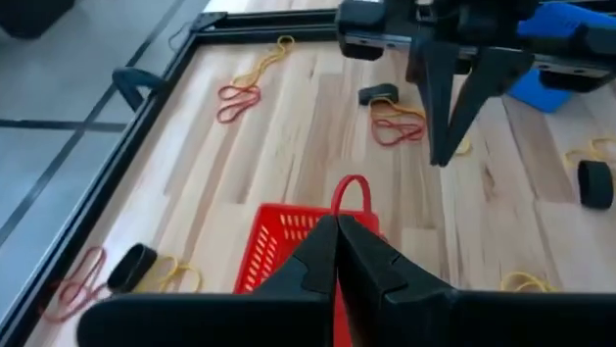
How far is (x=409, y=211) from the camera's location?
343mm

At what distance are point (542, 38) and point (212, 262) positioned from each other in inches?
13.33

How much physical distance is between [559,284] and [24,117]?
2.717 m

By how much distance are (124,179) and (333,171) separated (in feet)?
0.914

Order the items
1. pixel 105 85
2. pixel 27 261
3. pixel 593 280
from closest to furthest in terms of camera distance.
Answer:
pixel 593 280 < pixel 27 261 < pixel 105 85

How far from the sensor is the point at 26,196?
1.617 meters

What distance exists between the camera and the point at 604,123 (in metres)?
0.375

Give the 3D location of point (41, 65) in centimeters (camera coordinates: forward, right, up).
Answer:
(236.8, -199.7, 81.1)

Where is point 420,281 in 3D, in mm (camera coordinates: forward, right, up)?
(62, 22, -21)

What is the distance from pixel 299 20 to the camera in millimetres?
581

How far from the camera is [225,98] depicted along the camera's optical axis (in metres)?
0.495

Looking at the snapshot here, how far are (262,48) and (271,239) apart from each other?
380 millimetres

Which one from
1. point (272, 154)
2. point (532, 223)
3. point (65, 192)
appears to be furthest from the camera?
point (65, 192)

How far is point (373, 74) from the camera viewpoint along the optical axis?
48.4 cm

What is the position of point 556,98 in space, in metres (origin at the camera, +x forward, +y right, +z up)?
(0.372, 0.296, 0.089)

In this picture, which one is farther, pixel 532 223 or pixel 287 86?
pixel 287 86

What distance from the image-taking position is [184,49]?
1.857ft

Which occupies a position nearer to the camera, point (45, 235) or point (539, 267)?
point (539, 267)

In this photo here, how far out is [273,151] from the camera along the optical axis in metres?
0.419

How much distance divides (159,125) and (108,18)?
2.923 m

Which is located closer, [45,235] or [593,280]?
[593,280]

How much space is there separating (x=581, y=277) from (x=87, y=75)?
108.04 inches

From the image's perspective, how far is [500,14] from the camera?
19.4cm
